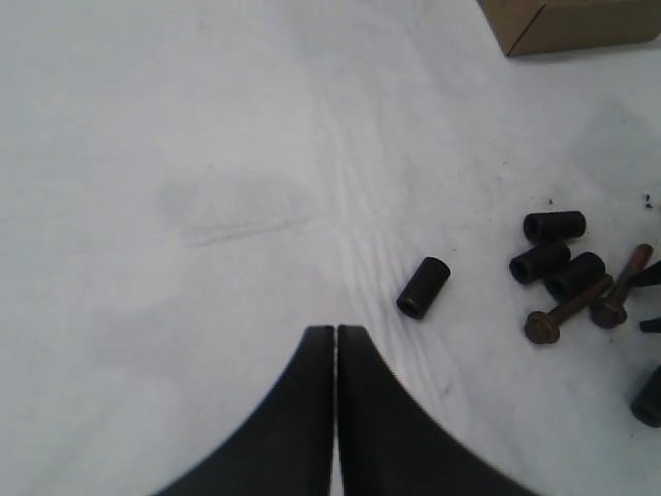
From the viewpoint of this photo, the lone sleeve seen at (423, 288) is 0.285 m away.
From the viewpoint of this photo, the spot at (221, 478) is 0.062 m away.
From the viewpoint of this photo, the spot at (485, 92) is 0.373 m away.
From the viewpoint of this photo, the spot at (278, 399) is 0.084 m away.
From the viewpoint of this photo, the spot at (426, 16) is 0.393 m away.
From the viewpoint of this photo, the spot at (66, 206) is 0.279 m away.
